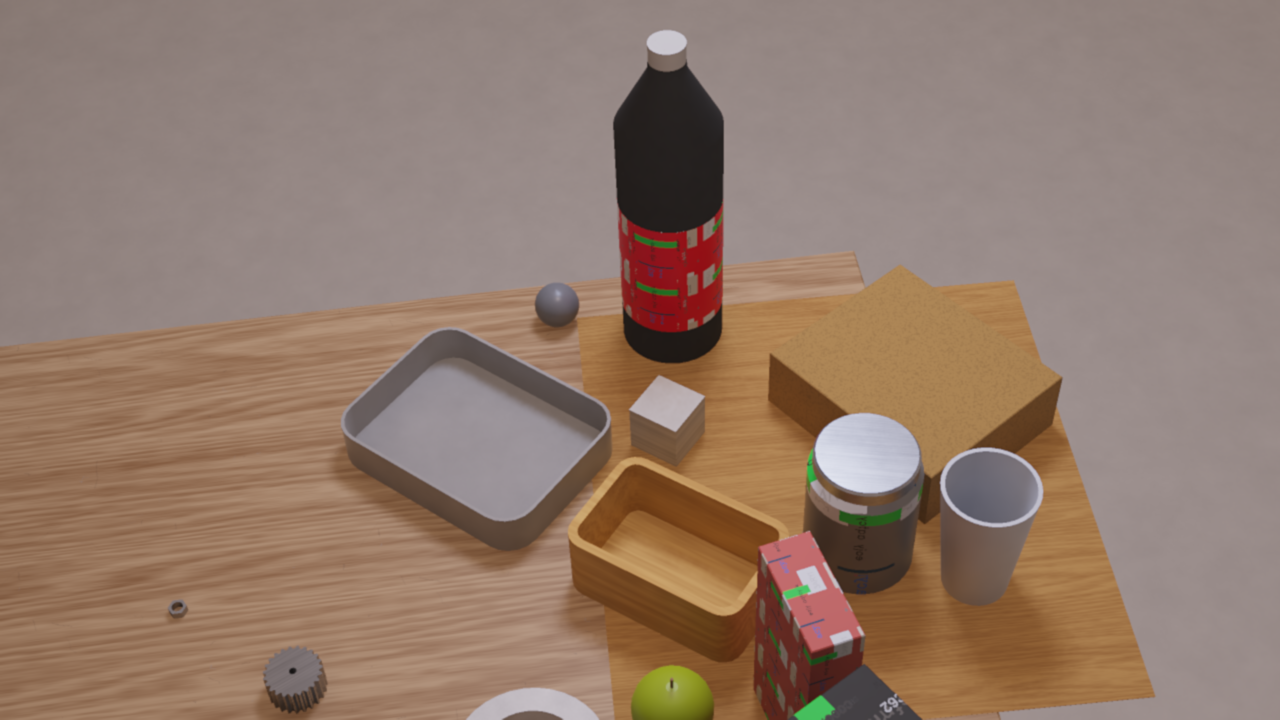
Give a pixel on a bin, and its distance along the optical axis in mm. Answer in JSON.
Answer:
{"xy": [675, 550], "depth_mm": 1378}

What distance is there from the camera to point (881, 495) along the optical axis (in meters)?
1.258

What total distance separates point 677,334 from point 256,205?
4.698 ft

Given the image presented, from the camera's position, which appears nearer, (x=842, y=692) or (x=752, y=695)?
(x=842, y=692)

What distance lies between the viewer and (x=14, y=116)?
292.5 cm

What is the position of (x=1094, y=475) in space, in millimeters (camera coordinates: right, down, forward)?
(609, 155, 2336)

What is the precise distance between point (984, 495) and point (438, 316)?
1.719 feet

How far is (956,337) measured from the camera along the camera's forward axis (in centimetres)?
144.8

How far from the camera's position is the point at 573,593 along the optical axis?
135.6 cm

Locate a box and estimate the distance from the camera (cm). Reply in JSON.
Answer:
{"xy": [800, 628], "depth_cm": 111.8}

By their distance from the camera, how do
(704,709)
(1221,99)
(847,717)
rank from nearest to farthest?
(847,717) → (704,709) → (1221,99)

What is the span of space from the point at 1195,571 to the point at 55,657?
146.2 centimetres

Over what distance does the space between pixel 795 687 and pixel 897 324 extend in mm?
399

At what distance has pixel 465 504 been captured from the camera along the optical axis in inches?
53.93

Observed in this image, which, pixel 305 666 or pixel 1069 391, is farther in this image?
pixel 1069 391

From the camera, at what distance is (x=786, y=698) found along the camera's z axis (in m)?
1.201

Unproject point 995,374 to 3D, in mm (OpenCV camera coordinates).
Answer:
(289, 12, 1418)

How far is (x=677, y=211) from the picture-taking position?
138.8 cm

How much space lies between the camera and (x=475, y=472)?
4.717 feet
